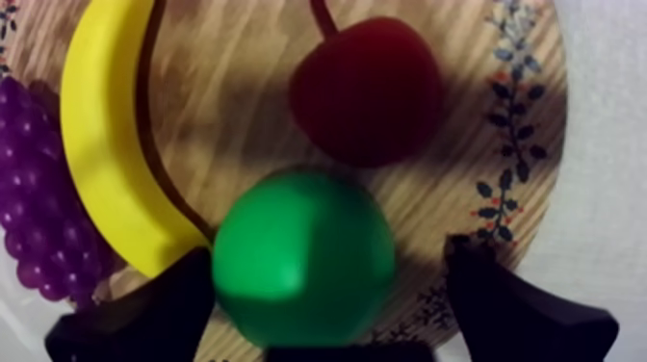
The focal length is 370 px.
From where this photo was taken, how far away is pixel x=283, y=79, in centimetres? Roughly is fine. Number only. 15
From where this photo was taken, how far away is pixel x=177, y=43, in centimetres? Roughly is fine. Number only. 15
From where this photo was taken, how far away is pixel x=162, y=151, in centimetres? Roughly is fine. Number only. 17
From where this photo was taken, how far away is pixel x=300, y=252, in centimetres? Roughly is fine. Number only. 11
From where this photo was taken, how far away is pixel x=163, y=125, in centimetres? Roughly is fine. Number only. 16
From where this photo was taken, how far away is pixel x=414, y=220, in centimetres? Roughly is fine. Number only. 16
